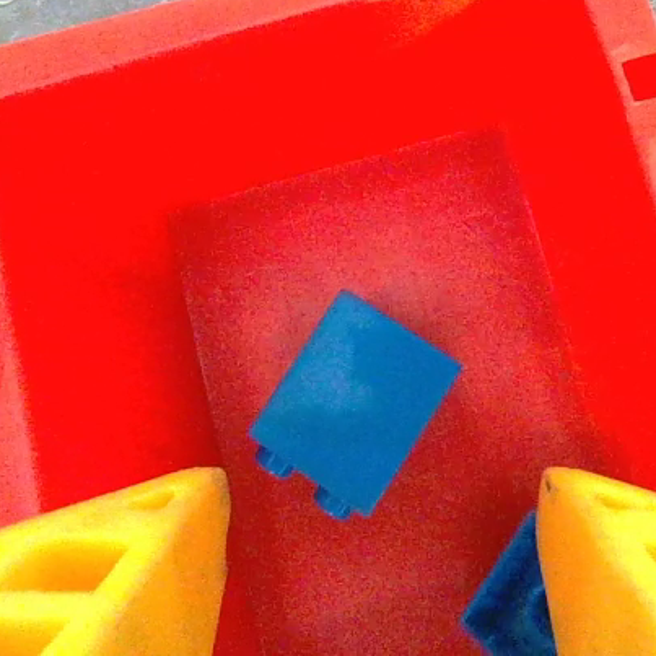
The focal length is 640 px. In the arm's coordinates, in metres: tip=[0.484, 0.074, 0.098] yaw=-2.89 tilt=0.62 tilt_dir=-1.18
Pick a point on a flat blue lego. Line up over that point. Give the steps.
Flat blue lego: pixel (354, 401)
Spot straight below the gripper: (405, 457)
Offset right in the picture ≈ -0.011 m
Offset up in the picture ≈ 0.012 m
Picture right, in the arm's axes = (cos(yaw), sin(yaw)) = (cos(-2.89), sin(-2.89)) = (-0.969, -0.249)
Picture up, in the arm's axes = (-sin(yaw), cos(yaw)) = (0.249, -0.969)
Move = offset right · picture right + offset up · picture up = -0.011 · (-0.969, -0.249) + 0.012 · (0.249, -0.969) = (0.014, -0.009) m
New position = tip + move = (0.484, 0.074) + (0.014, -0.009) = (0.498, 0.065) m
Distance to move = √(0.014² + (-0.009)²) = 0.017 m
Already lined up (within 0.02 m)? 0.017 < 0.02, so yes
